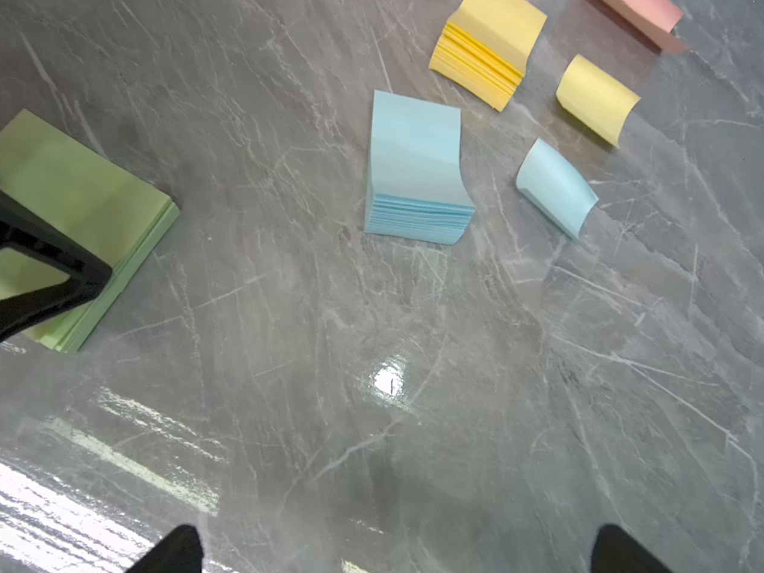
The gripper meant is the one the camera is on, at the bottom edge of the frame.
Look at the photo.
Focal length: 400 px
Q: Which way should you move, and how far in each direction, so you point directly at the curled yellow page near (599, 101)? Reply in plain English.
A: Move 5.2 inches right and 3.4 inches up to align with the curled yellow page near (599, 101).
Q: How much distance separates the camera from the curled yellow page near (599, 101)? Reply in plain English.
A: About 10.6 inches from the camera.
